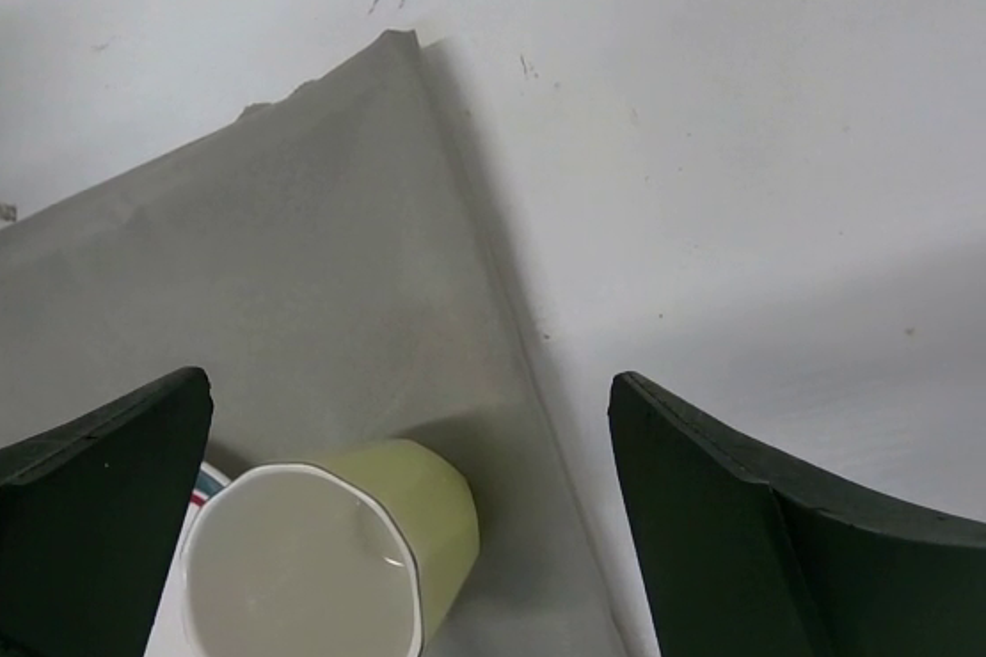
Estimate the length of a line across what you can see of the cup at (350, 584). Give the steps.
Physical span ≈ 9.3 cm
Edge pixels: (183, 584), (462, 584)
Apparent span = 462 - 183 = 279 px
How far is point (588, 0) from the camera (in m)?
0.312
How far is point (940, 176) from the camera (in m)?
0.266
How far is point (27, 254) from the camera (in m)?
0.387
